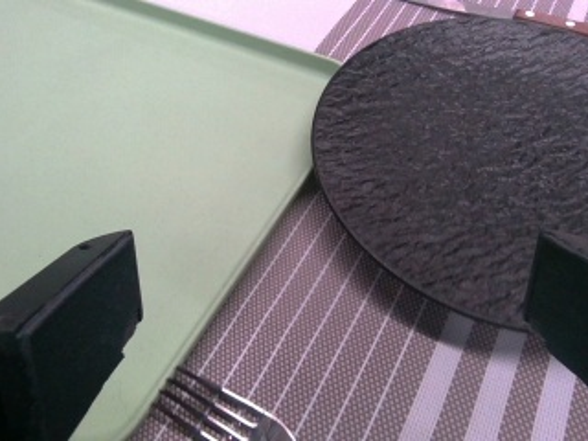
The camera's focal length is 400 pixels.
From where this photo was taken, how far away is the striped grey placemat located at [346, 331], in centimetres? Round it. 19 cm
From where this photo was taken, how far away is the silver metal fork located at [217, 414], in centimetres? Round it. 17 cm
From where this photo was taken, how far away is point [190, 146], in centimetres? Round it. 25 cm
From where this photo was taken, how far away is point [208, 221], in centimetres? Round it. 22 cm
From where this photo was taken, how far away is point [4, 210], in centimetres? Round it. 24 cm
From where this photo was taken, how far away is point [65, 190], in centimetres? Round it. 24 cm
